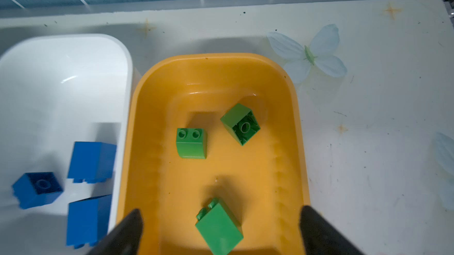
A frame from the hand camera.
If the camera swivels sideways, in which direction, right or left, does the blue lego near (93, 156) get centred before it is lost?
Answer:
left
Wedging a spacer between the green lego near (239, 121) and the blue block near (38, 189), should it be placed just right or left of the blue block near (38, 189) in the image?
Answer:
right
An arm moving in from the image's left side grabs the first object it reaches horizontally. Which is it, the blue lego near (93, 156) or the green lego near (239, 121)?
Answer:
the blue lego
